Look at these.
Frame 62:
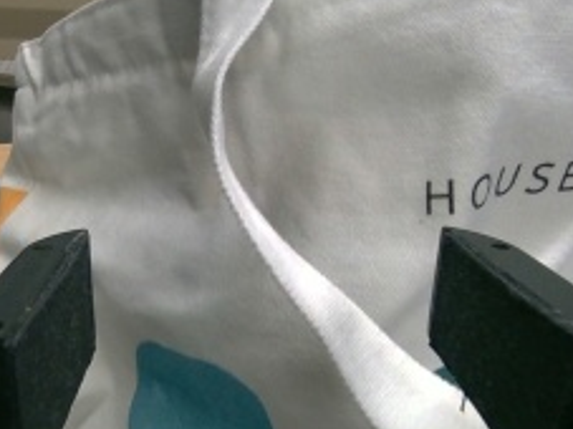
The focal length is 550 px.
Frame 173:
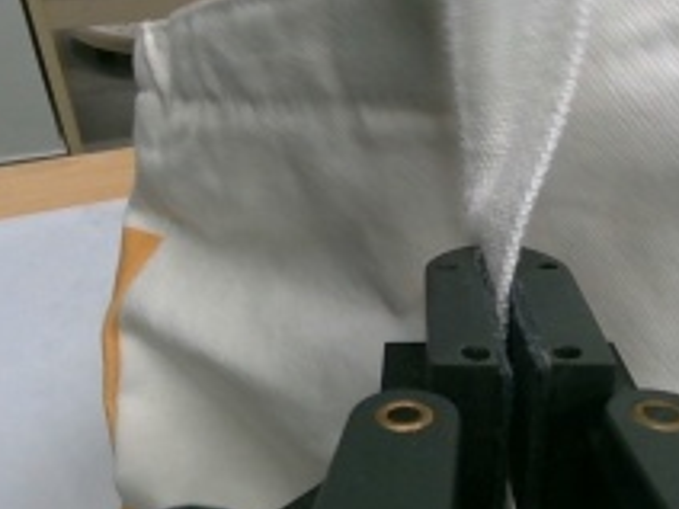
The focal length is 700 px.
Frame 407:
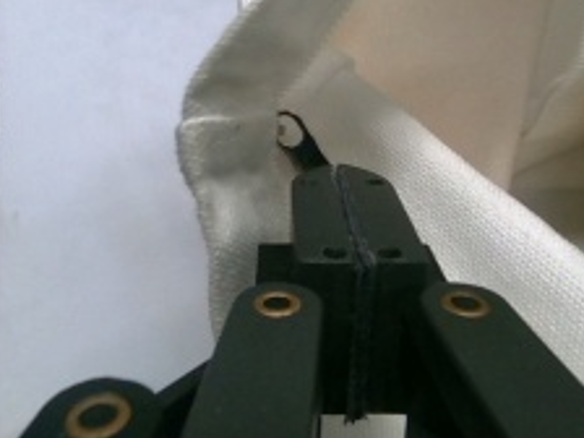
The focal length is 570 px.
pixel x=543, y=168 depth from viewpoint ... 179 millimeters
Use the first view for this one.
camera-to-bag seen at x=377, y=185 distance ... 157 millimeters
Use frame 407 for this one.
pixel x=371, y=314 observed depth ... 81 millimeters
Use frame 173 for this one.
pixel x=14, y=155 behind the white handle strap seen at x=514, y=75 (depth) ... 1398 millimeters
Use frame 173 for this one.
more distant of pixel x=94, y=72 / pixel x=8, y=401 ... Pixel x=94, y=72
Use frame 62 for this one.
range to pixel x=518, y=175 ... 159 millimeters
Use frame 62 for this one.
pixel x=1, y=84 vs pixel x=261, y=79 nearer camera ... Pixel x=261, y=79
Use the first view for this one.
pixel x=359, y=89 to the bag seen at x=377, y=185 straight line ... 26 millimeters
